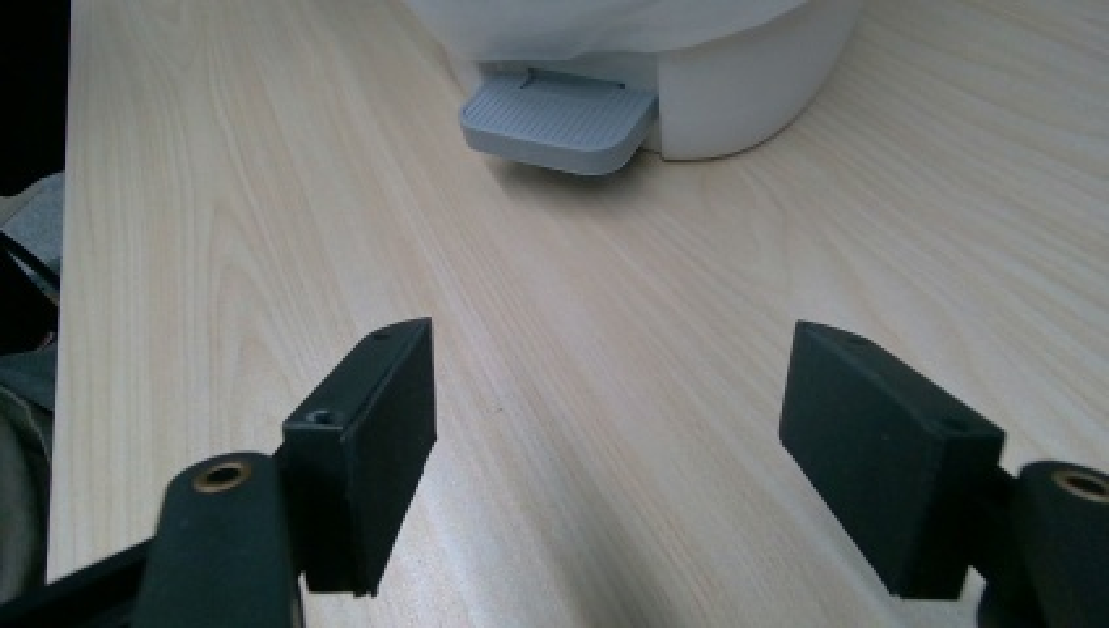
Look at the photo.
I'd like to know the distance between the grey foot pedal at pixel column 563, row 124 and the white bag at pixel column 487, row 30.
About 3.9 cm.

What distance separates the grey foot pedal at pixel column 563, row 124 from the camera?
About 19.3 cm.

